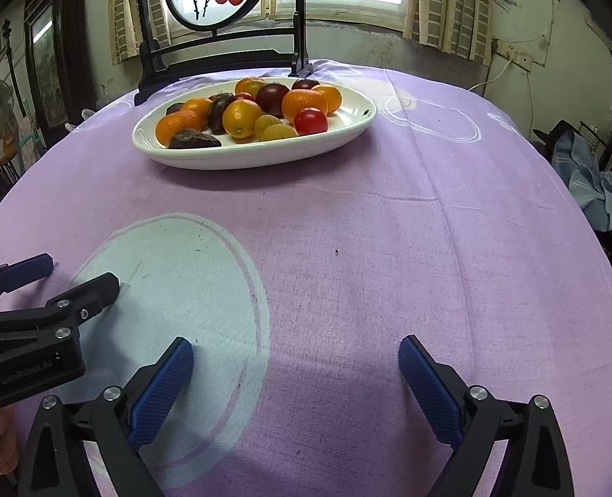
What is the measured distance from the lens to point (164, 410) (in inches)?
2.76

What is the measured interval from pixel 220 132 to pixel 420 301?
235mm

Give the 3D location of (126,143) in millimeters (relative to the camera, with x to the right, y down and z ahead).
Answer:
(-231, -142, 259)

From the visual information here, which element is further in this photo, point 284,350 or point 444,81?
point 444,81

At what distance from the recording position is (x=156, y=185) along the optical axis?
193 millimetres

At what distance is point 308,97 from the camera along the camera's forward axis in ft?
0.722

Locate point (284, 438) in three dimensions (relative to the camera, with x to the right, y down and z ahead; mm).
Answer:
(-8, 77, 85)

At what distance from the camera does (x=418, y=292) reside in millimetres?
132

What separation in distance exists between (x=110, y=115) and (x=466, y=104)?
0.684 m

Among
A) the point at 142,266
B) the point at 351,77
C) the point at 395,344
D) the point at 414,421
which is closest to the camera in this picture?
the point at 414,421

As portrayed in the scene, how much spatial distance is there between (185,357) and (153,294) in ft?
0.167

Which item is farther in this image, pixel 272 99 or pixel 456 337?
pixel 272 99

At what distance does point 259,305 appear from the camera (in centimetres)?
12.6

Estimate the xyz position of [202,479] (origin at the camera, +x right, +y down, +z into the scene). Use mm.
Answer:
(-42, 95, 69)

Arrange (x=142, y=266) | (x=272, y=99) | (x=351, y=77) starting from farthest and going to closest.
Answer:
(x=351, y=77)
(x=272, y=99)
(x=142, y=266)

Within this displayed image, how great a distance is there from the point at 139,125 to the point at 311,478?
0.321 m

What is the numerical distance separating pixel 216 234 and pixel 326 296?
79 millimetres

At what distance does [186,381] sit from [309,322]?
65 mm

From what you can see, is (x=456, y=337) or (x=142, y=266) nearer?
(x=456, y=337)

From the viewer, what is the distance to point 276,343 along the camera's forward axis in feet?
0.374

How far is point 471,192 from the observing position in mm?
192

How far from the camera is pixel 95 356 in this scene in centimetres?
9.8

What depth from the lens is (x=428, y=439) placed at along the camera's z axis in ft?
0.266
